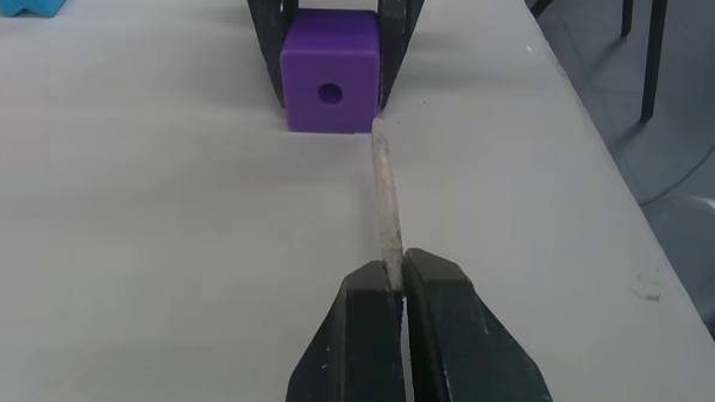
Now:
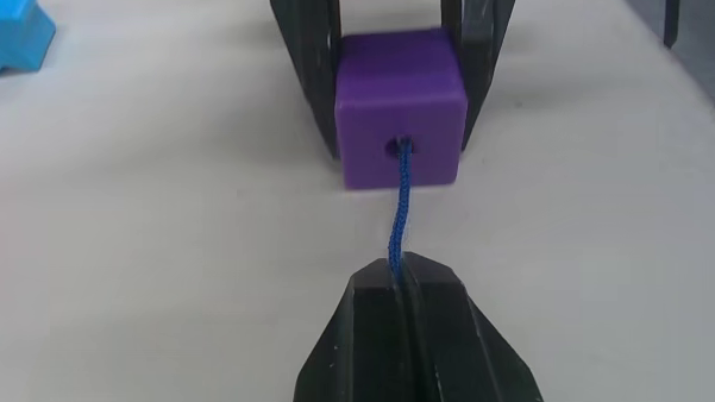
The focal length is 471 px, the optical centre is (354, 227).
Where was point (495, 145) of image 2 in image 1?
[412, 114]
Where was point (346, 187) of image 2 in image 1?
[289, 128]
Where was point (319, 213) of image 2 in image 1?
[263, 143]
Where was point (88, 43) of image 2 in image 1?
[100, 3]
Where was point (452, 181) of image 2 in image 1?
[370, 129]
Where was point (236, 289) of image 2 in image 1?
[186, 186]
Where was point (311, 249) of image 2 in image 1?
[251, 166]
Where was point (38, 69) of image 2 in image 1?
[53, 16]
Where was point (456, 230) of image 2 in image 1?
[367, 166]
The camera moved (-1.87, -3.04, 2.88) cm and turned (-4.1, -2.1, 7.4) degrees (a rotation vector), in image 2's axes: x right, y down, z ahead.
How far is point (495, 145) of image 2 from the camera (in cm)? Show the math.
Same point in image 1: (412, 114)
Lens distortion: small
Corrected for the turn = (412, 114) rotated by (4.1, 2.1, -7.4) degrees = (413, 69)
Disparity in x = 413 - 495 = -82 px
Pixels from centre = 413 - 354 = 59 px
Depth = (focal length * move right - pixels from centre * move ahead) / disparity = (471 * (-1.87) - 59 * 2.88) / (-82) = (-880.77 - 169.92) / (-82) = -1050.69 / (-82) = 12.8 cm
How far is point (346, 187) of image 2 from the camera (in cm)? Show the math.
Same point in image 1: (289, 128)
Lens distortion: small
Corrected for the turn = (289, 128) rotated by (4.1, 2.1, -7.4) degrees = (291, 101)
Disparity in y = 101 - 187 = -86 px
Pixels from centre = 101 - 227 = -126 px
Depth = (focal length * move down - pixels from centre * move ahead) / disparity = (471 * (-3.04) - (-126) * 2.88) / (-86) = (-1431.84 - (-362.88)) / (-86) = -1068.96 / (-86) = 12.4 cm
